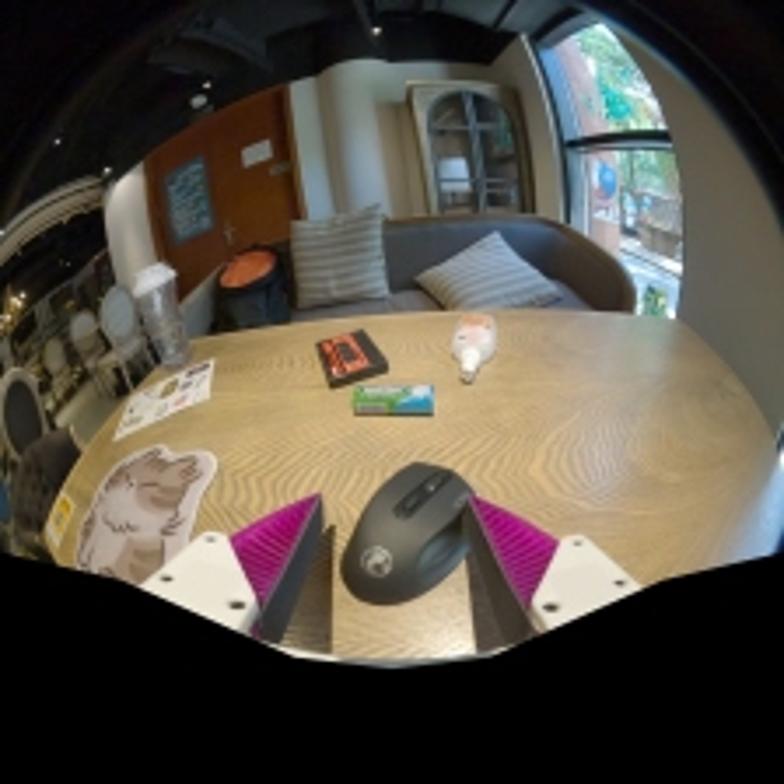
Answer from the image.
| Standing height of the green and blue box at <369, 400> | 2.2 centimeters. |
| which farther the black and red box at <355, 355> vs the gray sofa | The gray sofa. |
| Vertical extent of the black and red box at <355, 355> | 1.7 centimeters. |
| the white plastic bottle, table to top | 2.4 centimeters. |
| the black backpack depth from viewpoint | 116.6 centimeters. |
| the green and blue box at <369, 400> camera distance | 32.7 centimeters. |
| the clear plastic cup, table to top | 20.3 centimeters. |
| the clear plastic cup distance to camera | 42.5 centimeters. |
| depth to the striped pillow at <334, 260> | 123.7 centimeters. |
